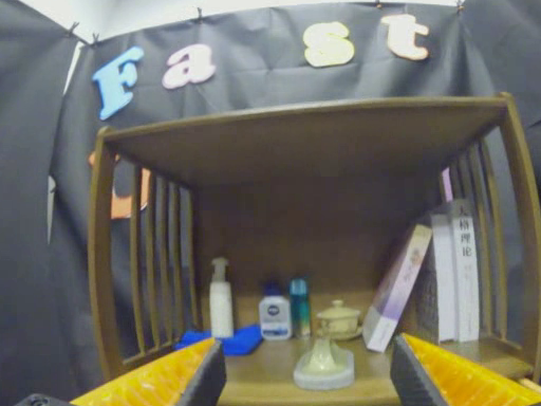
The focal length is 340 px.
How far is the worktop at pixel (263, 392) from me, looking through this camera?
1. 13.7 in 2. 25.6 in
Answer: 1.
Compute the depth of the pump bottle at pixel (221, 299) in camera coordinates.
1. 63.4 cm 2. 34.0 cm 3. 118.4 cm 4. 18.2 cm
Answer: 1.
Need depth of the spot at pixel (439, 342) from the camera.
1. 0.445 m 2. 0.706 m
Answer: 1.
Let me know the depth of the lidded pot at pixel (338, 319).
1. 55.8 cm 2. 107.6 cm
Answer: 1.
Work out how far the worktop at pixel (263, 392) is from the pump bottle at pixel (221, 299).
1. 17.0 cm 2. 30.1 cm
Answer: 2.
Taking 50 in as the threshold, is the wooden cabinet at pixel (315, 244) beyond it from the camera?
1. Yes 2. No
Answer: 2.
